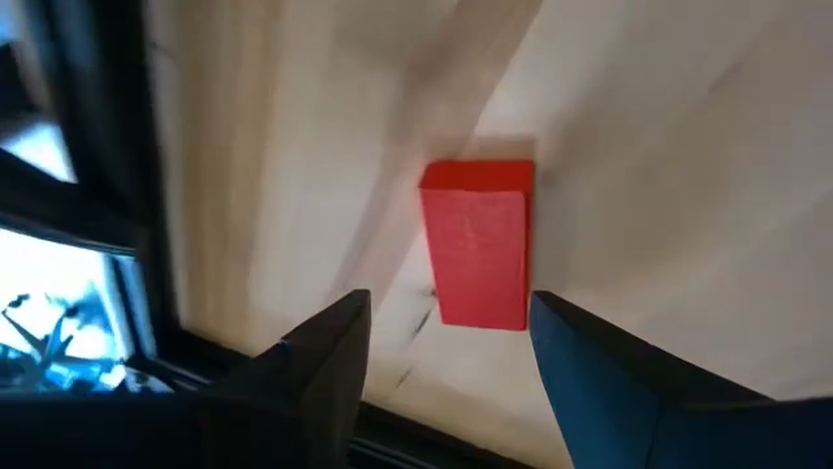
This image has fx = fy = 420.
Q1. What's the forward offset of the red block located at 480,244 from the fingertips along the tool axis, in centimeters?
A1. 1.9 cm

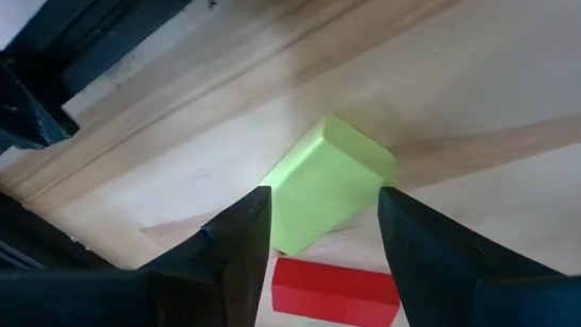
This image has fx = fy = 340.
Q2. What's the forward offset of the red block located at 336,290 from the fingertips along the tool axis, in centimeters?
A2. 3.3 cm

